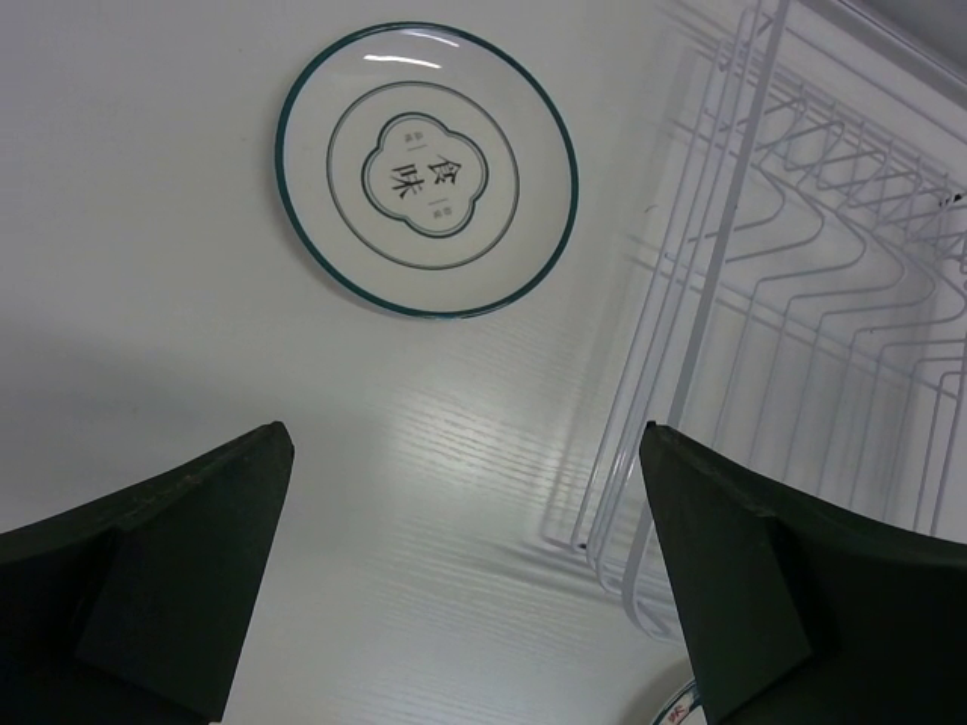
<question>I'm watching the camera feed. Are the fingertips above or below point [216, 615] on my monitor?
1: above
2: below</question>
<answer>1: above</answer>
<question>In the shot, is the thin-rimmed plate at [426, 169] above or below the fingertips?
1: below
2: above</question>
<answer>2: above</answer>
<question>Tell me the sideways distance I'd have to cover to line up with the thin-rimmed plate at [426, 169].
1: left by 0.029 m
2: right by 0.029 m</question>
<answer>1: left by 0.029 m</answer>
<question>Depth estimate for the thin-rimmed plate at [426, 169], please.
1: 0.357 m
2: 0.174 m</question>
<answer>1: 0.357 m</answer>
